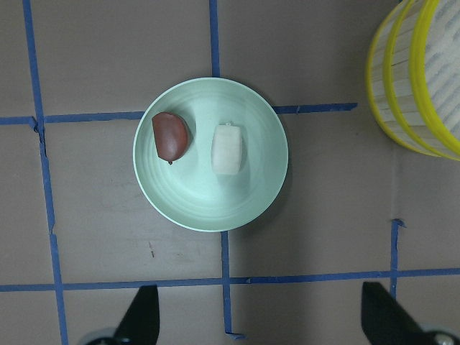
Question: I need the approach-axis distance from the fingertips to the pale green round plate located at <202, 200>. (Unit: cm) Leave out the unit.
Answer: 29.9

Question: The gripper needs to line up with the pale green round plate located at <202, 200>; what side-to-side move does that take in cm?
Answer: 5.6 left

